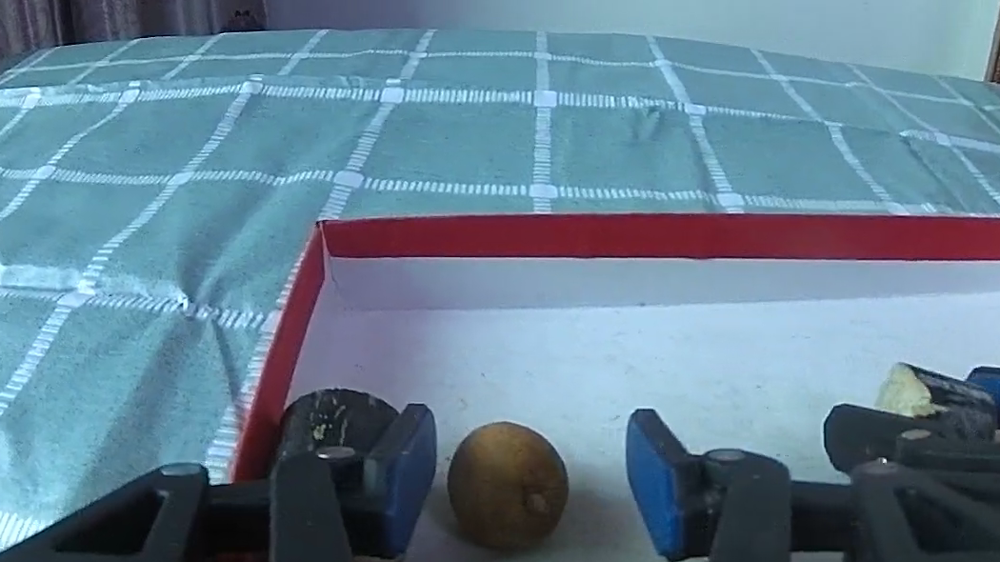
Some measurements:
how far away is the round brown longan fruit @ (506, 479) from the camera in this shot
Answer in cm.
15.5 centimetres
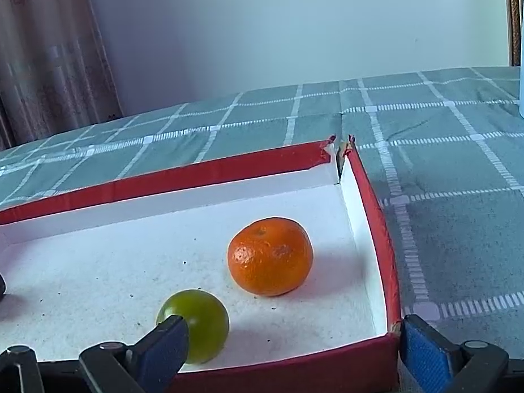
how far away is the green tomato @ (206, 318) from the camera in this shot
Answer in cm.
18.0 centimetres
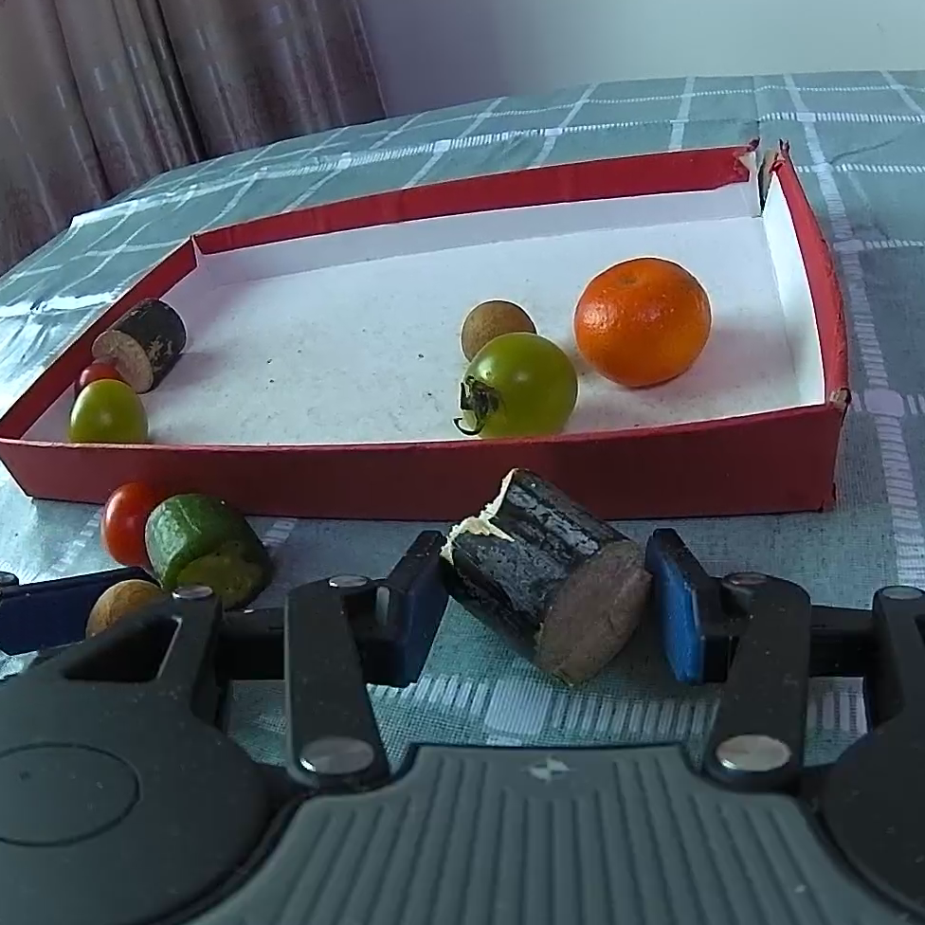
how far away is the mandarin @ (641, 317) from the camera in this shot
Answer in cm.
21.7 centimetres
